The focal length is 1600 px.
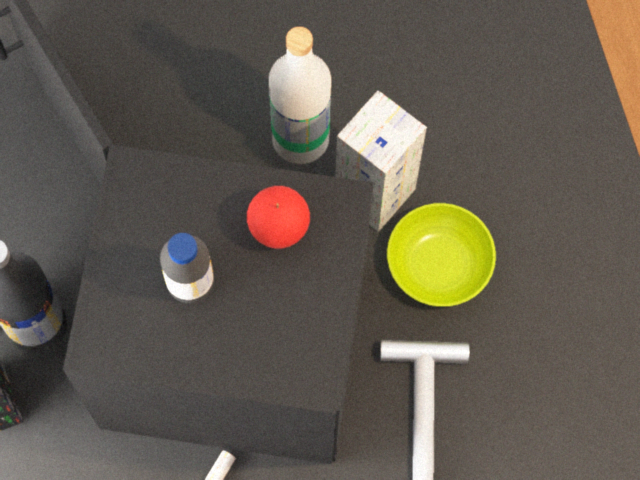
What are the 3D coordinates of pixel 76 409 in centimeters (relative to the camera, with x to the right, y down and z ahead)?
(-30.6, 21.3, 201.6)

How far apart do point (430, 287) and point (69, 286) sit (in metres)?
0.466

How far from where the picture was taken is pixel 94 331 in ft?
5.721

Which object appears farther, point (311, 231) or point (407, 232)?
point (407, 232)

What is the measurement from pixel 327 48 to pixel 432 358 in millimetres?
458

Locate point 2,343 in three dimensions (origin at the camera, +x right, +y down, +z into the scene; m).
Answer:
(-0.405, 0.132, 2.042)

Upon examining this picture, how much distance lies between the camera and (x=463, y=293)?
2.049 meters

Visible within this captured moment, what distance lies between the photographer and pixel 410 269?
207.1cm

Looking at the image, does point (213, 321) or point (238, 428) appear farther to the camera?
point (238, 428)

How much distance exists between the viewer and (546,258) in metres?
2.083

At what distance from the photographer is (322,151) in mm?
2117

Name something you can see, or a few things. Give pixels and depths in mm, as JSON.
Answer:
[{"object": "box", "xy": [382, 154], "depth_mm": 1897}, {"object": "bottle", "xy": [300, 101], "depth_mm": 1938}]

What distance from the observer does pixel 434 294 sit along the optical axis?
6.746 feet

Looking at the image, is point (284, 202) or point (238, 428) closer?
point (284, 202)

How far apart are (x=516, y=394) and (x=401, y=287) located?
19.8 cm

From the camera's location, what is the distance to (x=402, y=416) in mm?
2015

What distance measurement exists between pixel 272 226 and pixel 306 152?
0.379 m

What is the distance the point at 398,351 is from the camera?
201.5cm
